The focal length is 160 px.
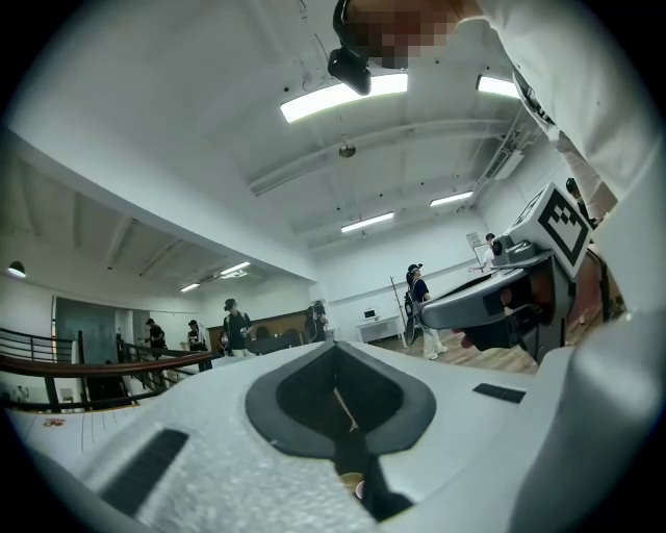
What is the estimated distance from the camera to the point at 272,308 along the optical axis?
5.004 m

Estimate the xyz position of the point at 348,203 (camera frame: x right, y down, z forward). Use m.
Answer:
(0.372, -1.468, 3.594)

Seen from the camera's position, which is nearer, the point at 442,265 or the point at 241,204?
the point at 241,204

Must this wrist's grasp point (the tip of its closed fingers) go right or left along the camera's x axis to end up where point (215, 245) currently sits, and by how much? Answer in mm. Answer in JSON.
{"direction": "left", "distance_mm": 1379}

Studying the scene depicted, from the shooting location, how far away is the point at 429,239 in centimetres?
432.7

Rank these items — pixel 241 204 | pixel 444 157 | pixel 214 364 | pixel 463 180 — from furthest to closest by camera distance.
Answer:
1. pixel 463 180
2. pixel 444 157
3. pixel 241 204
4. pixel 214 364

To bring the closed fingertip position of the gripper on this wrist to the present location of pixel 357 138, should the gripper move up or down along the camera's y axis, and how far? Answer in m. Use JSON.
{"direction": "up", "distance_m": 1.973}

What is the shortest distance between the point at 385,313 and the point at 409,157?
3894 mm

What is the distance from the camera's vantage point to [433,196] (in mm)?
3434

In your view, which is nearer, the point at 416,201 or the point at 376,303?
the point at 416,201

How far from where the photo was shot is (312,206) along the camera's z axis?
343.9 centimetres

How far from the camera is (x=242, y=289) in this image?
17.552 feet

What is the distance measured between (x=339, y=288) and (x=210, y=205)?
3.805 meters

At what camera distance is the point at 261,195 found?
268.0cm

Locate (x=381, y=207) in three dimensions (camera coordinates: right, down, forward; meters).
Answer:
(1.202, -1.414, 3.654)

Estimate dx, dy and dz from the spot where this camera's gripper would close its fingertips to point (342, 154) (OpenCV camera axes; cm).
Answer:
(11.7, -137.3, 154.2)

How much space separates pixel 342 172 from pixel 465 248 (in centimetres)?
431.7

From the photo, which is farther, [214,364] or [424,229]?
[424,229]

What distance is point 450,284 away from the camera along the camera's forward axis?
3980 mm

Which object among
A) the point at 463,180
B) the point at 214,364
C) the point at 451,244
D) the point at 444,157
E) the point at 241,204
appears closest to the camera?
the point at 214,364

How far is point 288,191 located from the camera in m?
2.836

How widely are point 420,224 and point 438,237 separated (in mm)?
689

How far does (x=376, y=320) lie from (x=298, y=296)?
250.5 cm

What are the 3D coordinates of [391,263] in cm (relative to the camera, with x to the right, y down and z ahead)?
(174.3, -3.7, 446.2)

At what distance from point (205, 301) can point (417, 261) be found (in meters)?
8.038

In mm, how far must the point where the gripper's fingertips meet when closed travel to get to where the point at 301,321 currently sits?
5029

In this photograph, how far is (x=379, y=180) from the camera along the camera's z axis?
3061mm
